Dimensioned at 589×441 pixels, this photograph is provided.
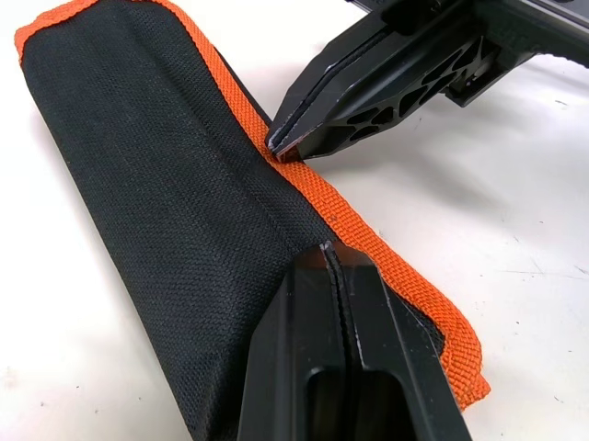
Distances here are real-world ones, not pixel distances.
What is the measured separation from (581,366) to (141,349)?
0.430 ft

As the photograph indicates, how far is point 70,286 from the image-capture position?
0.355 ft

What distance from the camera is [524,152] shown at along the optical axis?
0.156 m

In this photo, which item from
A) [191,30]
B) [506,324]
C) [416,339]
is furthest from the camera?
[191,30]

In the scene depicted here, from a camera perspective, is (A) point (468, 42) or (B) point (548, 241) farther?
(B) point (548, 241)

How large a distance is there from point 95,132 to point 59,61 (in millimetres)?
37

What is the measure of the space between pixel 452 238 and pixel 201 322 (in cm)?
9.3

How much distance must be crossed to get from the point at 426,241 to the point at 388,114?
0.153 feet

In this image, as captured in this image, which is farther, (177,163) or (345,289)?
(177,163)

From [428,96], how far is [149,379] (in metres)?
0.120

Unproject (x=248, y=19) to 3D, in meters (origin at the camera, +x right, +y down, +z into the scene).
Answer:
(-0.023, -0.104, 0.187)

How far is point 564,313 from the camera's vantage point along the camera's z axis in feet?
0.389

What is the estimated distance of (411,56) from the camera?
107 millimetres

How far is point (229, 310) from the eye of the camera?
83mm

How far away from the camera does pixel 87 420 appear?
9.0 centimetres

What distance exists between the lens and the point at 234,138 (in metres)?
0.121

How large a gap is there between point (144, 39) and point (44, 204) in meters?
0.070

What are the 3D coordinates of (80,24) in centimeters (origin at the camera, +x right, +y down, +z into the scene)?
(-7.9, -7.3, 13.3)

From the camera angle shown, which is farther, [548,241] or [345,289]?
[548,241]

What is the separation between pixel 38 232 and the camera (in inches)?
4.60

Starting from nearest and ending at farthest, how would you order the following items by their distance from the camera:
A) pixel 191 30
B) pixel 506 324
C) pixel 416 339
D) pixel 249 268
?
1. pixel 416 339
2. pixel 249 268
3. pixel 506 324
4. pixel 191 30

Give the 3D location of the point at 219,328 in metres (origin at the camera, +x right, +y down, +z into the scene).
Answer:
(-0.017, 0.025, 0.081)

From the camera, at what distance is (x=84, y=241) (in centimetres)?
11.7
